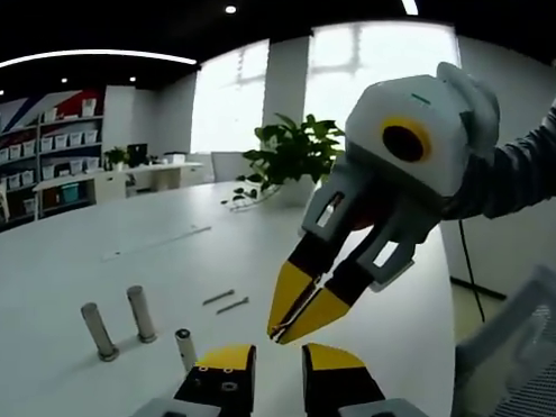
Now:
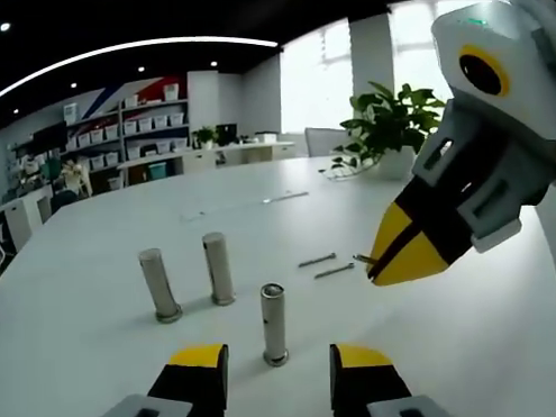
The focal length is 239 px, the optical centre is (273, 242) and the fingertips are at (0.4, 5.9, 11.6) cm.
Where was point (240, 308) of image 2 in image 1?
[162, 344]
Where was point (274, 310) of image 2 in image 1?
[186, 348]
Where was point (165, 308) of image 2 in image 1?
[105, 349]
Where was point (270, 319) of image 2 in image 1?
[185, 354]
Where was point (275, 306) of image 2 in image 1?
[186, 345]
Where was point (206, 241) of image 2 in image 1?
[130, 294]
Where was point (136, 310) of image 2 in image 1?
[78, 354]
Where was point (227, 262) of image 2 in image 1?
[147, 308]
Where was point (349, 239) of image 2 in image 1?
[248, 270]
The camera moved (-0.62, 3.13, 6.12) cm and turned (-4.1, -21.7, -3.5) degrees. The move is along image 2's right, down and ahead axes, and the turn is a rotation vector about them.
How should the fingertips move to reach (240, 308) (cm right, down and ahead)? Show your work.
Same point in image 1: (162, 344)
Lens distortion: too large to triangulate
Depth ≈ 20.8 cm
Right of the camera ≈ -2.9 cm
Down from the camera ≈ 6.0 cm
Offset = (right, down, depth) − fingertips = (-2.9, 6.0, 20.8) − (0.4, 5.9, 11.6) = (-3.3, 0.1, 9.2) cm
If I closed now, would that point be between the fingertips? no
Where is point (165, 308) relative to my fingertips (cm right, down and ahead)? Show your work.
Same point in image 1: (105, 349)
Lens distortion: too large to triangulate
Depth ≈ 18.6 cm
Right of the camera ≈ -9.3 cm
Down from the camera ≈ 5.8 cm
Offset = (right, down, depth) − fingertips = (-9.3, 5.8, 18.6) − (0.4, 5.9, 11.6) = (-9.7, -0.1, 7.0) cm
If I closed now, would that point be between the fingertips? no
